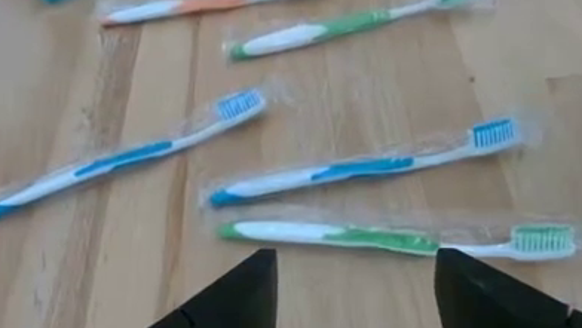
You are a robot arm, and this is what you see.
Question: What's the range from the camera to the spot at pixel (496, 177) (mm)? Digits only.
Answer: 270

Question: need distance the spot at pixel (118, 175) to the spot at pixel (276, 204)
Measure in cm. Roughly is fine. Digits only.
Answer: 10

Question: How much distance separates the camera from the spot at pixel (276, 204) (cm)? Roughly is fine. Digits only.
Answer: 28

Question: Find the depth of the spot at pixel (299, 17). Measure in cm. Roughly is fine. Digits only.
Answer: 37

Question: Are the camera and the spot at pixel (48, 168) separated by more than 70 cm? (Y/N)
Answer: N

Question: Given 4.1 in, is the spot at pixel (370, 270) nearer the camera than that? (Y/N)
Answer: N

